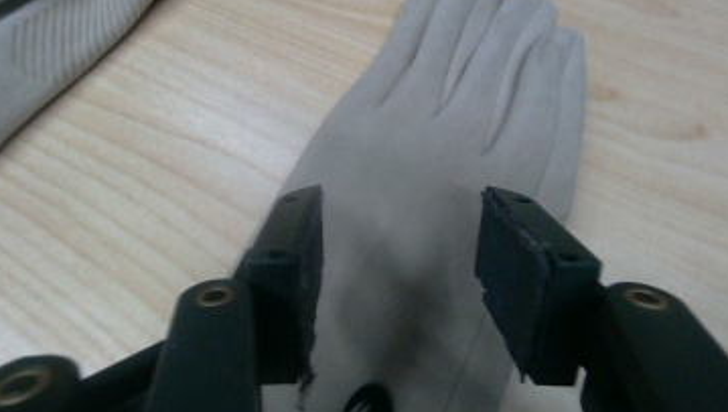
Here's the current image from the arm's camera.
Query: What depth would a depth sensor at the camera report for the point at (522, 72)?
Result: 16.7 centimeters
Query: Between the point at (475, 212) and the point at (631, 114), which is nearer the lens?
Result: The point at (475, 212)
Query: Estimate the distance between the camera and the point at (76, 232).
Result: 14.0 centimeters
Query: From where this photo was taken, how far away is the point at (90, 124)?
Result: 15.8 centimeters
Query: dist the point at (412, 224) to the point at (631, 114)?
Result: 10.2 centimeters
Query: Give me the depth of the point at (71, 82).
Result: 16.6 centimeters
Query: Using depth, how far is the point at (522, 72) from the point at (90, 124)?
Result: 16.1 centimeters
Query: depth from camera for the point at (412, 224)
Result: 13.1 centimeters
